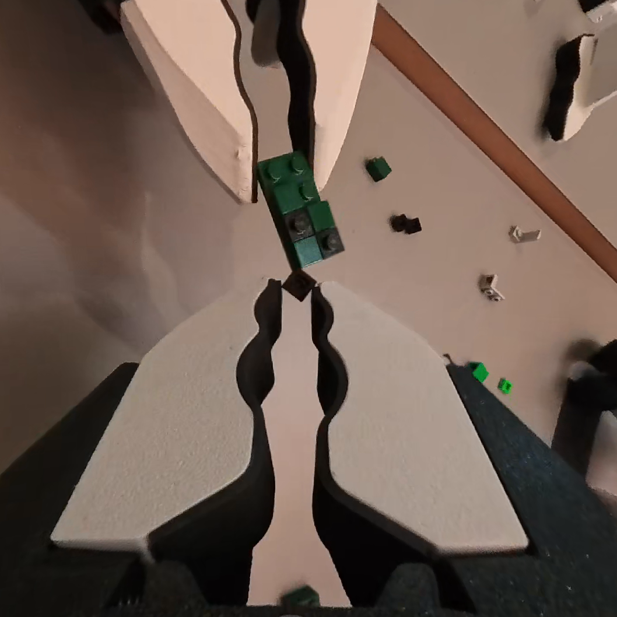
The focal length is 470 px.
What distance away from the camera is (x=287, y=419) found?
0.229 m

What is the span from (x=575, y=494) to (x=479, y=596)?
24mm

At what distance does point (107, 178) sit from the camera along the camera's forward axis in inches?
7.64

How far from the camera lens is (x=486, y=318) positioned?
307 millimetres

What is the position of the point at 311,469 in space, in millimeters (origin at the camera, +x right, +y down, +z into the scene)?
(1, 81, 234)

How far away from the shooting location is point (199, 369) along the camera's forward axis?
0.301ft

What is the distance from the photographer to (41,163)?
0.182m

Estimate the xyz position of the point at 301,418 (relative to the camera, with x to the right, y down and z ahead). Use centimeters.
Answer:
(-0.4, 5.6, 23.3)

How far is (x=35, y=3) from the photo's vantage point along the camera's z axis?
0.609 feet

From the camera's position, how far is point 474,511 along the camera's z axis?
2.64 inches

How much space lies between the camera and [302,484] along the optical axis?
0.754ft

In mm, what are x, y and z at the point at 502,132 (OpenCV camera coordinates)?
(120, -108, 300)

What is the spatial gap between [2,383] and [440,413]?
0.162m

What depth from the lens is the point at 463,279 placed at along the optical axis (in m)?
0.299
